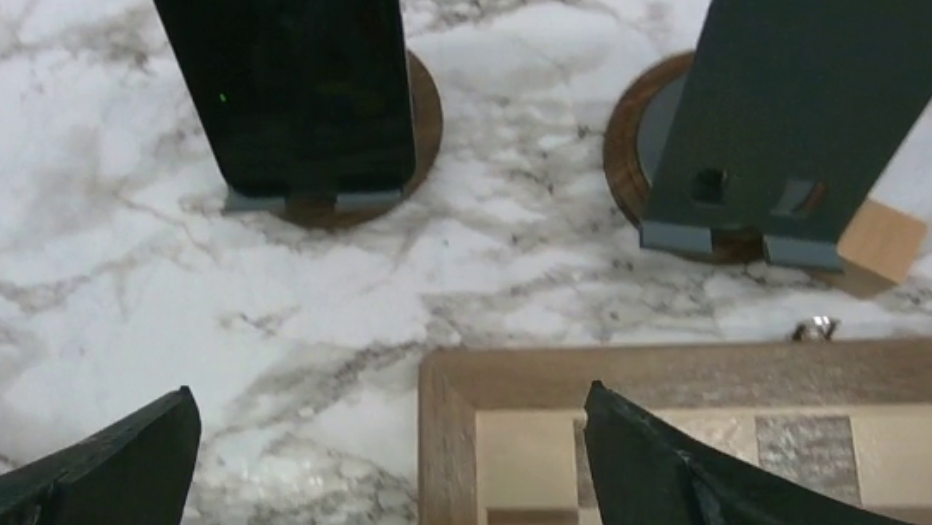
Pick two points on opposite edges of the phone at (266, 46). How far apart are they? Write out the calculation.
Real size ≈ 7.4 cm
Edges: (175, 57), (403, 31)
Size in pixels = √((403 - 175)² + (57 - 31)²) = 229 px
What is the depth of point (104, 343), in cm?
28.6
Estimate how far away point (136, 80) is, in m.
0.313
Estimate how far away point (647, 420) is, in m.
0.121
